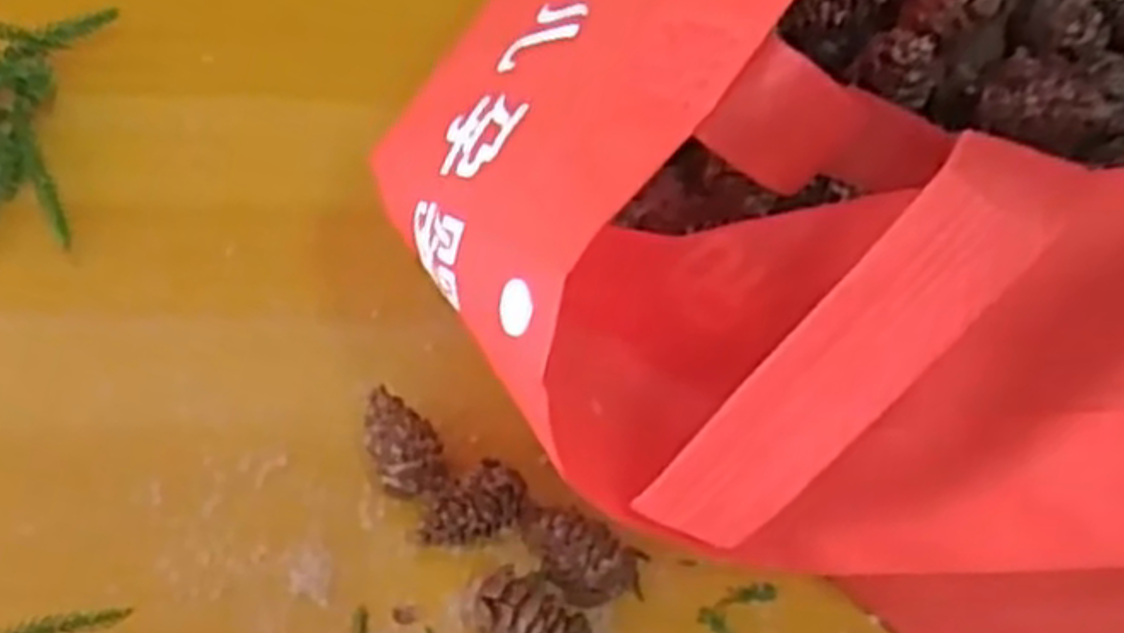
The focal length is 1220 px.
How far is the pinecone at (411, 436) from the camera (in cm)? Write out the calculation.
Opposite edges: (378, 385), (426, 497)
Actual size: about 3.8 cm
Size in pixels = sqrt((426 - 378)^2 + (497 - 385)^2) = 122 px
Distance = focal length * actual size / size in pixels = 1220 * 3.8 / 122 = 38.0 cm
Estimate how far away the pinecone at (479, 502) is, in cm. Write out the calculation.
Opposite edges: (423, 543), (521, 476)
Actual size: about 3.6 cm
Size in pixels = sqrt((521 - 423)^2 + (543 - 476)^2) = 119 px
Distance = focal length * actual size / size in pixels = 1220 * 3.6 / 119 = 36.9 cm
